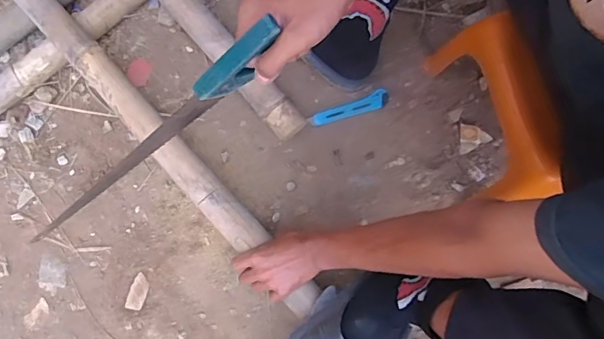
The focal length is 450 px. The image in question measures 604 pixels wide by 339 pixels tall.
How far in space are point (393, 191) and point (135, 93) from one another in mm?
483

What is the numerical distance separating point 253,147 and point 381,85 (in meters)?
0.262

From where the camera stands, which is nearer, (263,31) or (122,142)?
(263,31)

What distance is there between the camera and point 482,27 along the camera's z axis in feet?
2.372

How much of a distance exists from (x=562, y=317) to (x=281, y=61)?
0.319 m

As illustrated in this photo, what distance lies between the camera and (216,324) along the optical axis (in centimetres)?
76.7

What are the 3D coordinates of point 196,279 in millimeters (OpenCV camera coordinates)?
(-187, 192, 777)

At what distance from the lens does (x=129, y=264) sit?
77.5 centimetres

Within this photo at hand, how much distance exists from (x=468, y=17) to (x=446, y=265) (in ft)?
1.945

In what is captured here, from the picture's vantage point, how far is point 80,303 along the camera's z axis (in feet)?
2.458

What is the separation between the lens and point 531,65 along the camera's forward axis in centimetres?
71.4

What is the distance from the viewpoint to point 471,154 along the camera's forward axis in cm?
86.2

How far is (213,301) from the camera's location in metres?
0.775

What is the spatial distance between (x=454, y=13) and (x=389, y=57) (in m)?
0.139

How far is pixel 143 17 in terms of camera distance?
0.860m

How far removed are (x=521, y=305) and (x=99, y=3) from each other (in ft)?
2.622

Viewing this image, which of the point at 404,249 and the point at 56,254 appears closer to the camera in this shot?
the point at 404,249

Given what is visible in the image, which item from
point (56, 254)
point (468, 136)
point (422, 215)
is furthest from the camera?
point (468, 136)

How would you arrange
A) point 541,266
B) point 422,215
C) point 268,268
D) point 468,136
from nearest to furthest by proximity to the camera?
point 541,266 < point 422,215 < point 268,268 < point 468,136

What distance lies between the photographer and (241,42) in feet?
1.351

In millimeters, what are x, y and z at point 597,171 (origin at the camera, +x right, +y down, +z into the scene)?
(362, 2, 642)

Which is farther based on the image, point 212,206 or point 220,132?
point 220,132

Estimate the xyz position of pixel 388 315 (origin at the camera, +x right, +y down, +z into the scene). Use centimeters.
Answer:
(11.1, 19.6, 64.2)
